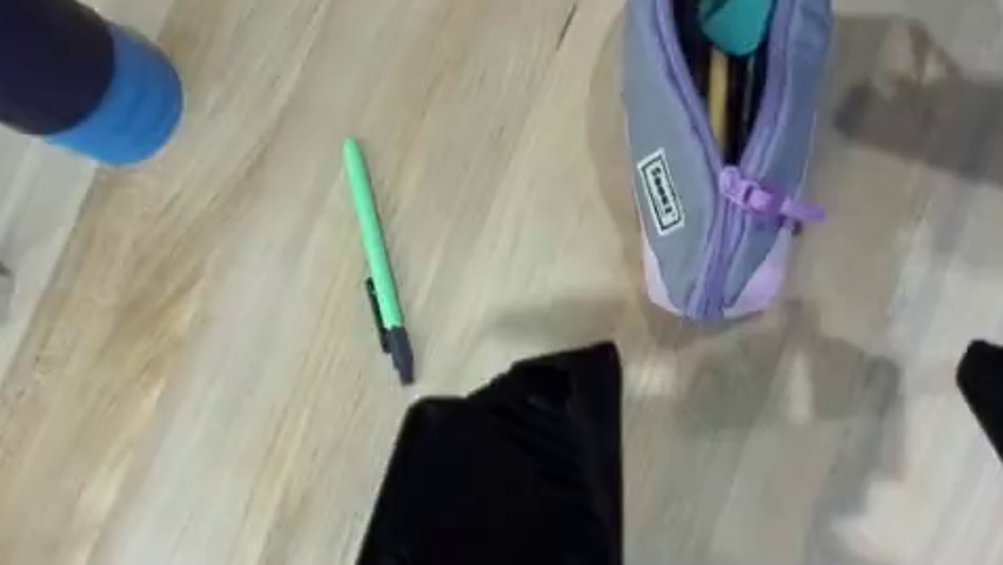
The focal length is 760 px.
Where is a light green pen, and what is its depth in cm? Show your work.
Pixel: (374, 259)
Edge pixels: (346, 139), (404, 382)
Size in the image = sqrt((404 - 346)^2 + (382 - 139)^2) = 250 px
Physical size ≈ 14.4 cm
Distance = focal length * physical size / size in the image = 760 * 14.4 / 250 = 43.8 cm
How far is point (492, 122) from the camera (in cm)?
44.2
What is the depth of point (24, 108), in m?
0.369
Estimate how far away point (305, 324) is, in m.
0.437
